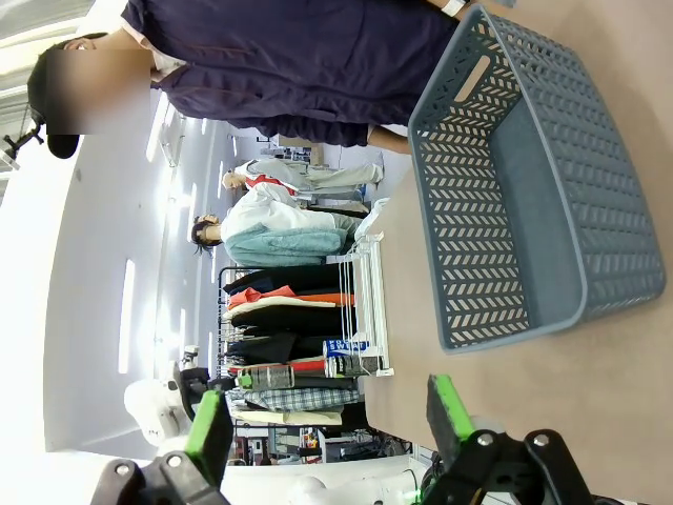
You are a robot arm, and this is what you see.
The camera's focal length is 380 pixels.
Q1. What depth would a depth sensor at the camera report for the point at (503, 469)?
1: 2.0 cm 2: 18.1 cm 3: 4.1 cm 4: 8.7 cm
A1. 4

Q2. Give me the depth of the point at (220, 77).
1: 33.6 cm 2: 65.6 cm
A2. 2

